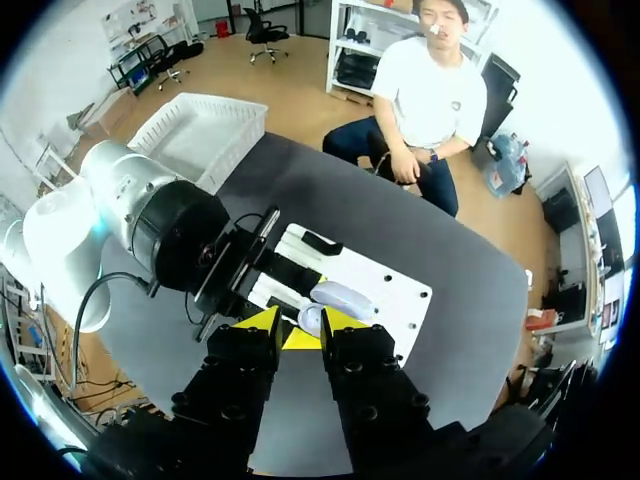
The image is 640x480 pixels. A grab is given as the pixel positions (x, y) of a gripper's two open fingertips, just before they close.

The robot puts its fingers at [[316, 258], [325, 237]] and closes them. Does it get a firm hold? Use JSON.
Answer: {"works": true}

